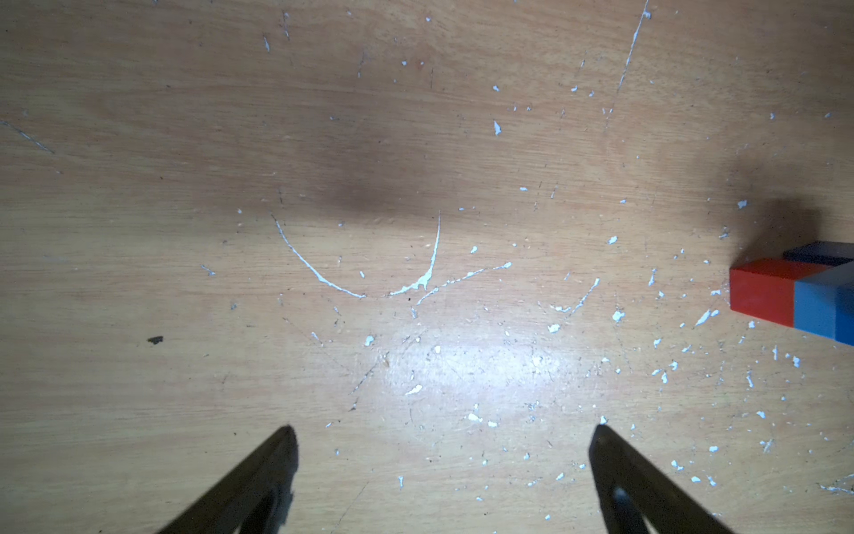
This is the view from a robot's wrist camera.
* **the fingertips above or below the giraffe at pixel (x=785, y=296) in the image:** below
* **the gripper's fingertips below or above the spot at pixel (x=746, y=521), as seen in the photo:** above
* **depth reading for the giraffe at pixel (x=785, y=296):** 202 millimeters
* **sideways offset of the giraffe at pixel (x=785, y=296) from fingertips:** right 240 millimeters
